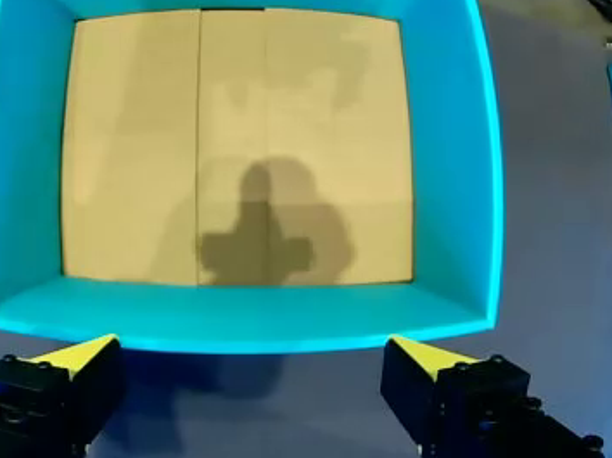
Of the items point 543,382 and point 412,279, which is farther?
point 543,382

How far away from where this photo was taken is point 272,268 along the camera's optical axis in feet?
1.121

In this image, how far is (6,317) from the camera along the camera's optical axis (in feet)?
0.613

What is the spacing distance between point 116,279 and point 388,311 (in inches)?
9.91

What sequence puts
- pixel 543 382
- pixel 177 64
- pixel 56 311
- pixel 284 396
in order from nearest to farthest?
pixel 56 311, pixel 177 64, pixel 284 396, pixel 543 382

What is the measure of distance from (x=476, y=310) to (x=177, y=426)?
322mm

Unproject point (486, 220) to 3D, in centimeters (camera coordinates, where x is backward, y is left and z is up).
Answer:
(-23.5, -12.7, 0.4)

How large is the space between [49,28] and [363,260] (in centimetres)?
38.5

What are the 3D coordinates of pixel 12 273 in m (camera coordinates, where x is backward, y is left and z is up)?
(-0.224, 0.233, -0.042)

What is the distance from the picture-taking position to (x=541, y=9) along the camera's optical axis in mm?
1298

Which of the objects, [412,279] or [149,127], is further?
[412,279]

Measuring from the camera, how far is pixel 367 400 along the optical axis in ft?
1.221

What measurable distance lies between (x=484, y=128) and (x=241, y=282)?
0.247 meters

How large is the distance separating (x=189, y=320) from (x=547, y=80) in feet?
1.656

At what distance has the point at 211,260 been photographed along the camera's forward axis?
33.3cm

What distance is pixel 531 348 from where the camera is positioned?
1.326 feet

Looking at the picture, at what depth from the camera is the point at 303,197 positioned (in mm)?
343

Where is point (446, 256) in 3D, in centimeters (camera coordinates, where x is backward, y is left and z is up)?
(-29.7, -12.1, -2.5)

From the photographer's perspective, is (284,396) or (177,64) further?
(284,396)

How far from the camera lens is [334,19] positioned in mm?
334

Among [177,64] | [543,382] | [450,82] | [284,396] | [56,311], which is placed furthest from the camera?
[543,382]

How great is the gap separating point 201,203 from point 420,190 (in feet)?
0.693

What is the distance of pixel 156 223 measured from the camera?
324 mm
